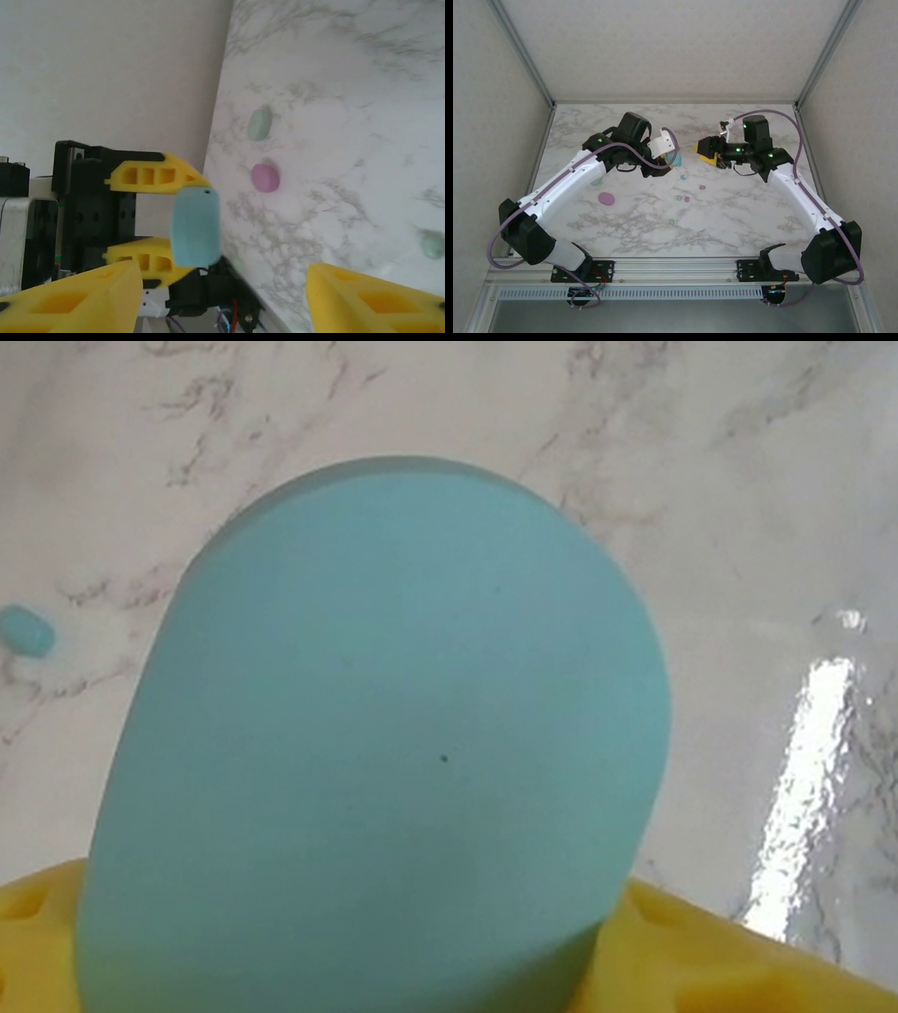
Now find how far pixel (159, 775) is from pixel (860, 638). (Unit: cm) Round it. 33 cm
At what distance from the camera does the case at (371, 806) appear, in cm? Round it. 7 cm
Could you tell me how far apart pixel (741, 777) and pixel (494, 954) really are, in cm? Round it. 28 cm
